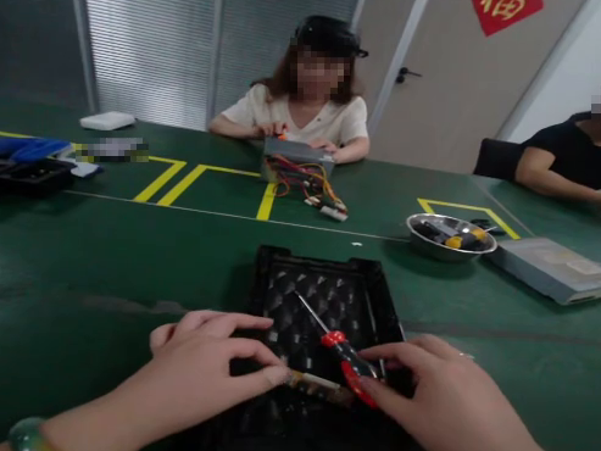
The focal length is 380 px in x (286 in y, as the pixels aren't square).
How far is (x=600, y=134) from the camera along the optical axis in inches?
53.27

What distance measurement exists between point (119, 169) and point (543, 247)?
0.878m

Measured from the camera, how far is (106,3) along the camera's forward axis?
9.580 feet

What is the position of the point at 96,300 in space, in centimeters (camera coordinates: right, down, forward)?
(-22.9, 11.2, 42.0)

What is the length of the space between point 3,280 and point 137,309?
6.36 inches

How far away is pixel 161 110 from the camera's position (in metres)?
3.459

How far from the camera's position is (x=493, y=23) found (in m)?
2.734

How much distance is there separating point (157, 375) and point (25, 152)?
2.108 ft

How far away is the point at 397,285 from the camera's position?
55.6cm

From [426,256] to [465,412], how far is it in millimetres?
442

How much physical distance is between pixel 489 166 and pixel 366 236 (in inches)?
51.98

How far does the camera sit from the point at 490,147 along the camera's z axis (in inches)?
70.90

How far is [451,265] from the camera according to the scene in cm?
63.8

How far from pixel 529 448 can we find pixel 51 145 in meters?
0.874

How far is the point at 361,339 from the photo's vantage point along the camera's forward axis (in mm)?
428

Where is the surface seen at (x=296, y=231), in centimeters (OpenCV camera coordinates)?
(-0.7, 1.6, 67.7)

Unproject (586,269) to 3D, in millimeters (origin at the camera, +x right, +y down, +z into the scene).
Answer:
(487, 99, 628)

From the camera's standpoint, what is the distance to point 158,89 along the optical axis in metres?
3.412
